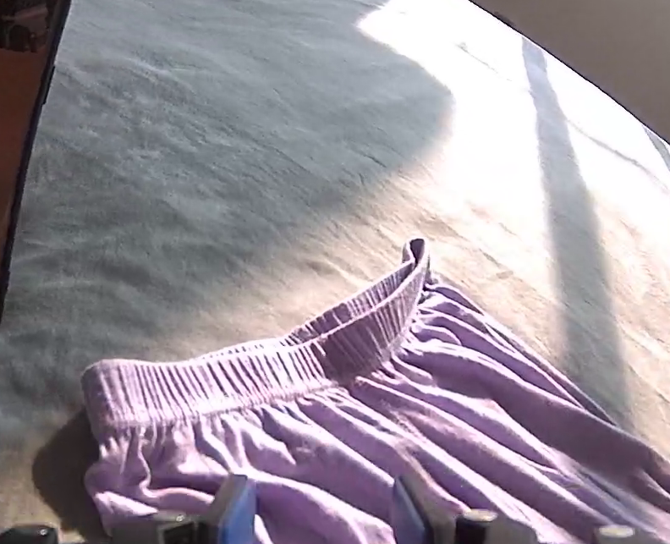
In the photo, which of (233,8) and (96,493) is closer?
(96,493)

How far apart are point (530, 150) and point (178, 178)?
0.463m

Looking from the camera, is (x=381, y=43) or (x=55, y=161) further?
(x=381, y=43)

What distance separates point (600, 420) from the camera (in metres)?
0.315

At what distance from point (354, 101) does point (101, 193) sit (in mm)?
282

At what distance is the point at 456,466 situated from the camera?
9.57 inches

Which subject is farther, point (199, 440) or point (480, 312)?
point (480, 312)

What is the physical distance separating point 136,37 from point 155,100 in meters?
0.096

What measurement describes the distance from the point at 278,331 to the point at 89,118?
6.68 inches

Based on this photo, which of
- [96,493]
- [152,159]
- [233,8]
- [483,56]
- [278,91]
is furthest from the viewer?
[483,56]

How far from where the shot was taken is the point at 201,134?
36.7 cm

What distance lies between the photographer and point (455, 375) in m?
0.294

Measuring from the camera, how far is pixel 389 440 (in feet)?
0.770

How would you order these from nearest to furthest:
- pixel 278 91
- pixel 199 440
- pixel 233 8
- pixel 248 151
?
1. pixel 199 440
2. pixel 248 151
3. pixel 278 91
4. pixel 233 8

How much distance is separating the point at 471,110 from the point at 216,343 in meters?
0.503

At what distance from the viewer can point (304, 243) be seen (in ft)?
1.083

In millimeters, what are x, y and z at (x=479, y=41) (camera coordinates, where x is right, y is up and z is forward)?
(250, 406, 1036)

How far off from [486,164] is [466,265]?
193 millimetres

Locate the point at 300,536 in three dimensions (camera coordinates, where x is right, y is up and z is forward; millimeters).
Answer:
(-11, -85, 192)

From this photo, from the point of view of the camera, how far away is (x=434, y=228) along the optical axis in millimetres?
413

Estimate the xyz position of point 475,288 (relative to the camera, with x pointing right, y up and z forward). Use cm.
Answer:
(8.6, -1.0, 37.9)

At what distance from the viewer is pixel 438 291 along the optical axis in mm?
347

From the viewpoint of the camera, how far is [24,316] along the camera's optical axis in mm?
216
